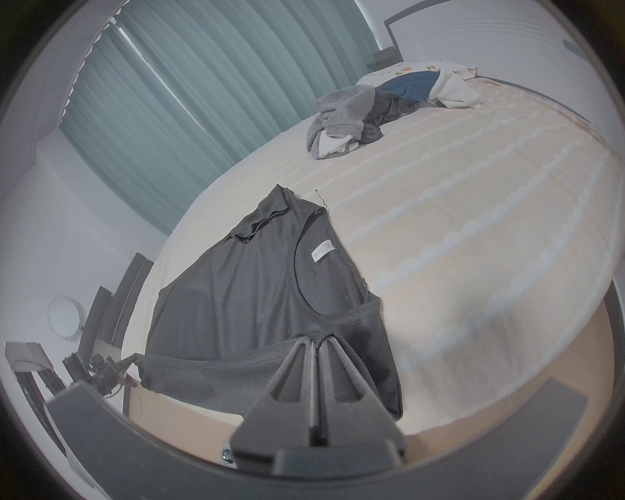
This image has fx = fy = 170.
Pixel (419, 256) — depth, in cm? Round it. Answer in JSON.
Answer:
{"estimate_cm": 15}
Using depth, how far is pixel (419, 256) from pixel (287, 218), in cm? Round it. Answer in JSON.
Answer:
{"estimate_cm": 22}
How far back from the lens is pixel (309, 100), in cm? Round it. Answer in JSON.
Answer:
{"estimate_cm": 114}
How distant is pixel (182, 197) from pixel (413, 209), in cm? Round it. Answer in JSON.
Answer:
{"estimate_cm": 229}
